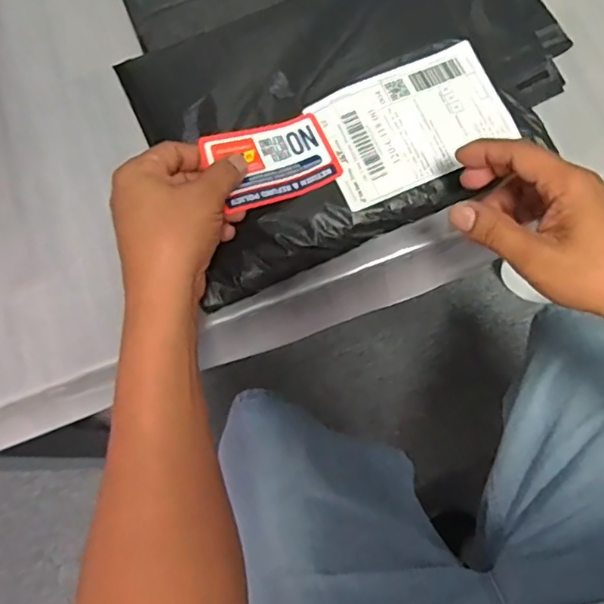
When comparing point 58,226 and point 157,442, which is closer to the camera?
point 157,442

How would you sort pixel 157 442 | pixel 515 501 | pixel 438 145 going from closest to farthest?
pixel 157 442 → pixel 438 145 → pixel 515 501

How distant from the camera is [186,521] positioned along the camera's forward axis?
33.2cm

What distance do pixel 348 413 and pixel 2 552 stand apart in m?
0.653

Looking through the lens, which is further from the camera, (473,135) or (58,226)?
(58,226)

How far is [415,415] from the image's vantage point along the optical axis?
1.061 metres

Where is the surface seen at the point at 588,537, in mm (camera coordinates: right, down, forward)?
(252, 207, 483)

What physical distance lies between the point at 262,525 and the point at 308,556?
0.176ft

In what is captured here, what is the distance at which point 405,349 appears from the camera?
106.5 centimetres

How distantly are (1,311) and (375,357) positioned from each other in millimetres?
735

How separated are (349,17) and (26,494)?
0.971m

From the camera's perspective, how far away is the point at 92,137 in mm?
508

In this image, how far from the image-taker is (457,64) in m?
0.446

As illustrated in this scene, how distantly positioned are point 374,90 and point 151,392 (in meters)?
0.284

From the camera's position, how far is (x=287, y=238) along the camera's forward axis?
1.401 feet

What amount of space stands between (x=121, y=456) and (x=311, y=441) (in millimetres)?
281

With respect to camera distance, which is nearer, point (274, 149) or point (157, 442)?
point (157, 442)

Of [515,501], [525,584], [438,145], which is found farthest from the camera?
[515,501]

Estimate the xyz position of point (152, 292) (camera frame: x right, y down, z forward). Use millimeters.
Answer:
(-86, -6, 340)

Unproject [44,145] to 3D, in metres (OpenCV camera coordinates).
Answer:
(-0.222, -0.137, 0.514)

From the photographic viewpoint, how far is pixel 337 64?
18.26 inches

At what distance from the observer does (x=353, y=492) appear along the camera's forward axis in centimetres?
55.1

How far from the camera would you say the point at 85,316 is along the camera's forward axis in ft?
1.501
